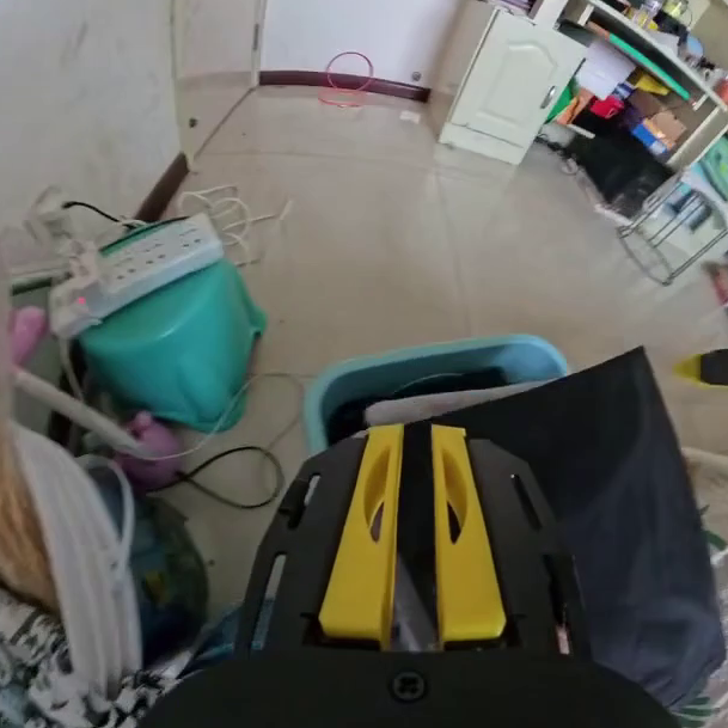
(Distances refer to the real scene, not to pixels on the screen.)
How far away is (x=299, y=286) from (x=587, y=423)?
84.5 centimetres

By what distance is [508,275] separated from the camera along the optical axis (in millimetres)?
1171

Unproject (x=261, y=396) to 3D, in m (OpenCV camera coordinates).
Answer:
(-0.252, 0.072, 0.803)

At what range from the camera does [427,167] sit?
1442 mm

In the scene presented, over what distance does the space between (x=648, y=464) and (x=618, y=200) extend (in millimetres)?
2110

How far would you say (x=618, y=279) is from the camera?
136.0cm

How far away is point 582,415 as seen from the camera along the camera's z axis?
12.75 inches

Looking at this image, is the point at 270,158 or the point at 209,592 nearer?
the point at 209,592

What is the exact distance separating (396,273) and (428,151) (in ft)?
3.156

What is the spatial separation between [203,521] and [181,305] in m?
0.450

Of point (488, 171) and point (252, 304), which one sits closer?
point (252, 304)

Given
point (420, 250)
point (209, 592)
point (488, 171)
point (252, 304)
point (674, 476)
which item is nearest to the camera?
point (674, 476)

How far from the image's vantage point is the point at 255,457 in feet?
2.393

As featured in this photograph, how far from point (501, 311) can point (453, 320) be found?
0.202 metres

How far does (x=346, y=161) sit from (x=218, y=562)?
4.941ft

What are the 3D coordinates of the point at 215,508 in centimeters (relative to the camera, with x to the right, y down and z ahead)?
(-33.8, 30.2, 66.1)

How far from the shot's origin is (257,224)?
3.535 feet

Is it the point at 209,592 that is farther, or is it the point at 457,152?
the point at 457,152

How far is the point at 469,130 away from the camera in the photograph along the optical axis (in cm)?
153.7

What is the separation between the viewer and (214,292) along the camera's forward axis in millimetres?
580

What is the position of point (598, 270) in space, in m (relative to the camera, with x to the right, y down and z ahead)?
(1.099, -0.500, 1.343)

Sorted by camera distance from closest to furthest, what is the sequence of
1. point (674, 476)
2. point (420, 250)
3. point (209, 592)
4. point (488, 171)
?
point (674, 476) < point (209, 592) < point (420, 250) < point (488, 171)

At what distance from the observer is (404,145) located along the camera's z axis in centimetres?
152.7
